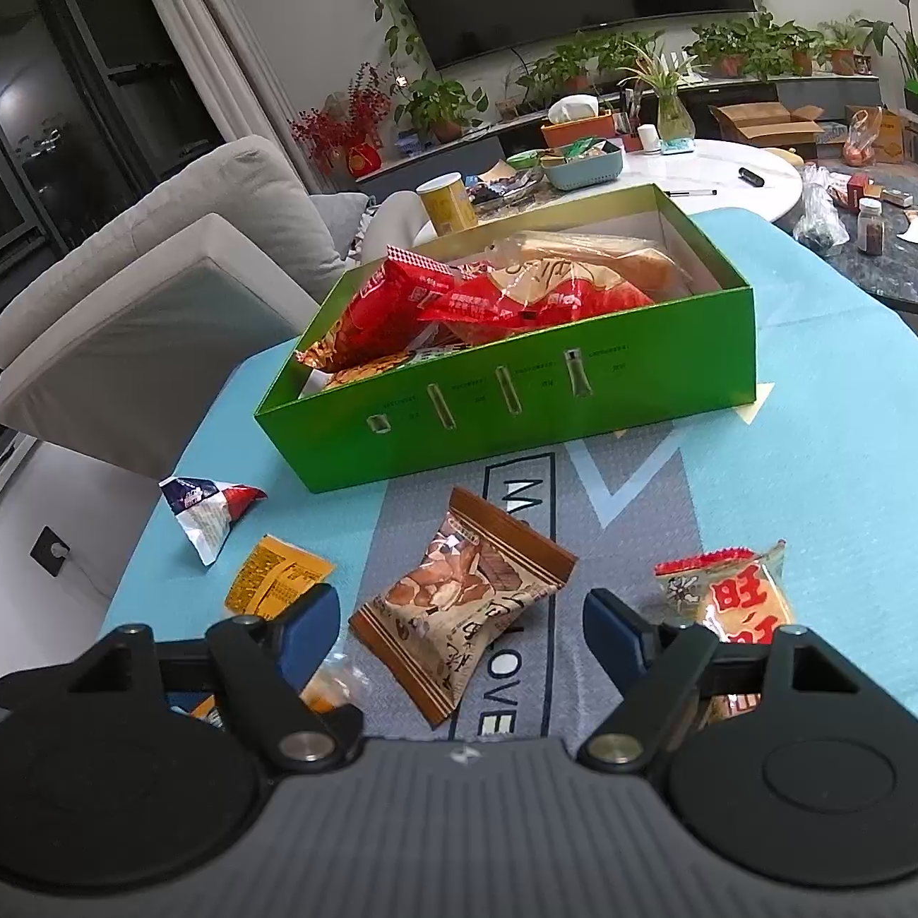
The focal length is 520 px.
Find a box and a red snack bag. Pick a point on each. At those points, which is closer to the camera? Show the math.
Box: at (676, 358), depth ≈ 23.2 cm
Red snack bag: at (378, 323), depth ≈ 29.7 cm
Comparison: 23.2 < 29.7
Answer: box
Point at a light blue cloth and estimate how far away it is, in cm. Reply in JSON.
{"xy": [869, 463], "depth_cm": 19.0}
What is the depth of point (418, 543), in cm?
26.5
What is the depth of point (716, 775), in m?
0.046
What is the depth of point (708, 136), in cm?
177.6
